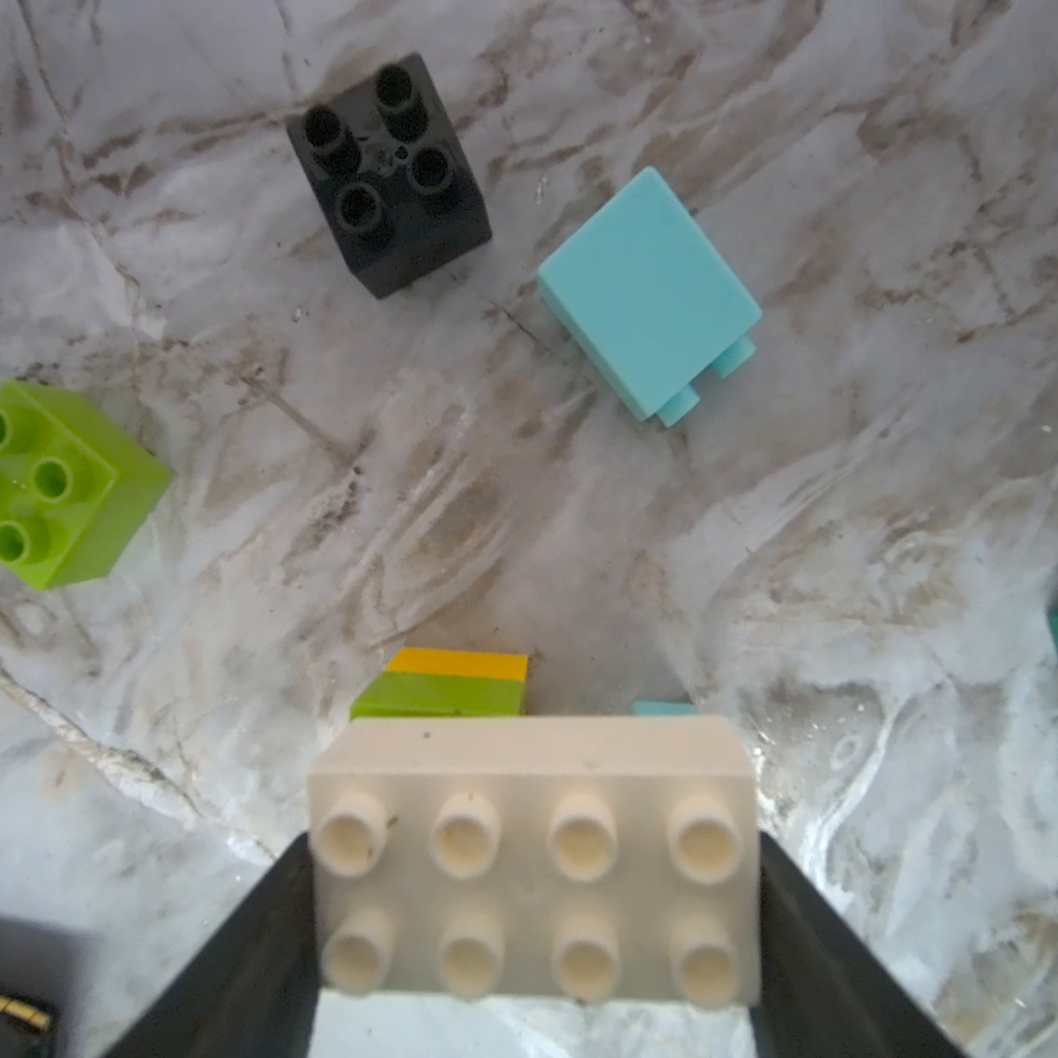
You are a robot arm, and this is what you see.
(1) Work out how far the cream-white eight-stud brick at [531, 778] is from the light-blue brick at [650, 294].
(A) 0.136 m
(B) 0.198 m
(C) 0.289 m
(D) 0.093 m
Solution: (D) 0.093 m
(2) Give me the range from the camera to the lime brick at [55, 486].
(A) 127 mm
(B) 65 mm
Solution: (A) 127 mm
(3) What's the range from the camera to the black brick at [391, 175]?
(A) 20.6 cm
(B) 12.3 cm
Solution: (B) 12.3 cm
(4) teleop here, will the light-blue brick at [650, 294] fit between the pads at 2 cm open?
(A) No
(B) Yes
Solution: (A) No
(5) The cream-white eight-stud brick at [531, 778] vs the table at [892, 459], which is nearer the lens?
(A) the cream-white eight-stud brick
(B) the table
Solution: (A) the cream-white eight-stud brick
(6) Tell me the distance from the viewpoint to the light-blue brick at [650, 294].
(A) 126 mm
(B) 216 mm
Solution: (A) 126 mm
